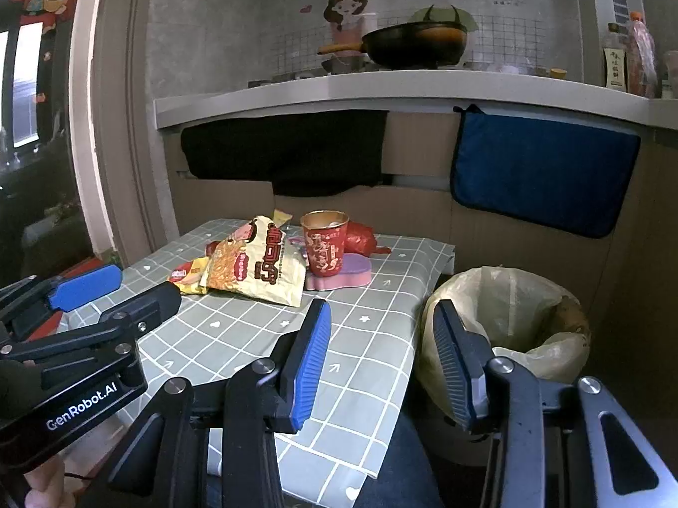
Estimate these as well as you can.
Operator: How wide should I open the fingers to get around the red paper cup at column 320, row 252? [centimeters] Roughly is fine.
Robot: 6 centimeters.
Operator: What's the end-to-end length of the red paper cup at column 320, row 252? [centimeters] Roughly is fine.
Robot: 10 centimeters.
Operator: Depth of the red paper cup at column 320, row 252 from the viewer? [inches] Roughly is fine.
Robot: 17 inches.
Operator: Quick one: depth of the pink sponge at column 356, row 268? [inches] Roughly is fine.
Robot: 19 inches.
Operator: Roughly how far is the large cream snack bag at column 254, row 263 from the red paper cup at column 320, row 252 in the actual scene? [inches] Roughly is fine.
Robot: 4 inches.
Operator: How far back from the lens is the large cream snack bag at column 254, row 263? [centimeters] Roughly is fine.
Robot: 44 centimeters.
